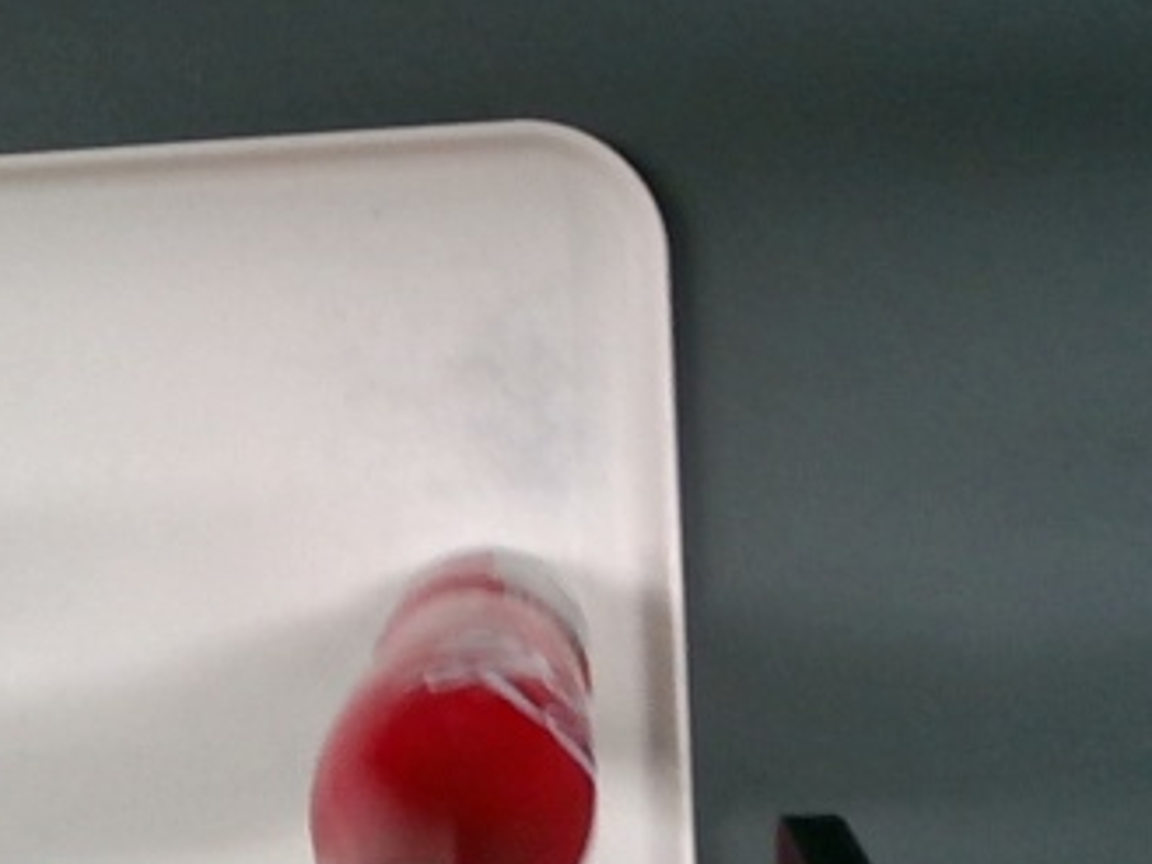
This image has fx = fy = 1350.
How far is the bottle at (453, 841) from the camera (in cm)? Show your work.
Physical size ~ 4.7 cm
Opposite edges: (313, 831), (582, 851)
Size in pixels = sqrt((582 - 313)**2 + (851 - 831)**2) = 270 px
Depth = focal length * physical size / size in pixels = 1350 * 4.7 / 270 = 23.5 cm
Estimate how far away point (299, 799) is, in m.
0.356
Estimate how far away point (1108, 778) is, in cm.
34.2
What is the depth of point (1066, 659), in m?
0.340
